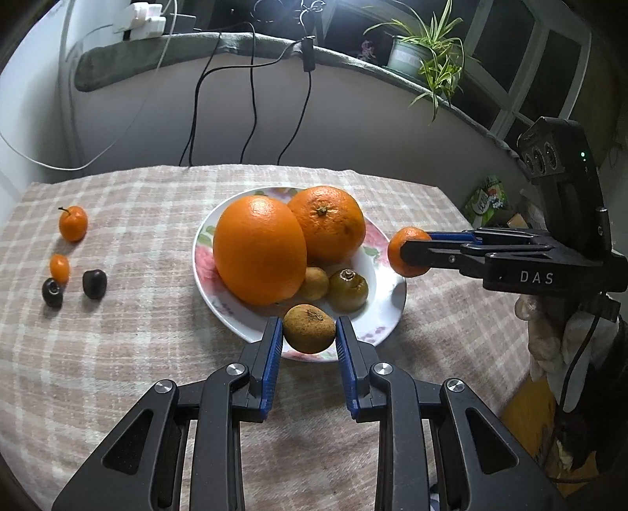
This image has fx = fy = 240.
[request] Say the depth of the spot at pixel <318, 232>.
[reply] 0.182 m
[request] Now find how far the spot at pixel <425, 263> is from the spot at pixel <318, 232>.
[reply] 0.081 m
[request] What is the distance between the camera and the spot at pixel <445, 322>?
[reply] 0.218 m
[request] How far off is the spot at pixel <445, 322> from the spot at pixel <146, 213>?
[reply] 0.336 m
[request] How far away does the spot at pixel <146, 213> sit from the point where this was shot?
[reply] 0.213 m
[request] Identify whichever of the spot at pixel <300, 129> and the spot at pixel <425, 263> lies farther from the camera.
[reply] the spot at pixel <300, 129>
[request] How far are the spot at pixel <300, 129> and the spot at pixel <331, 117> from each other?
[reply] 0.066 m
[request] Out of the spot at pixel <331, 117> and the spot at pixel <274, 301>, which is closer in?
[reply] the spot at pixel <274, 301>
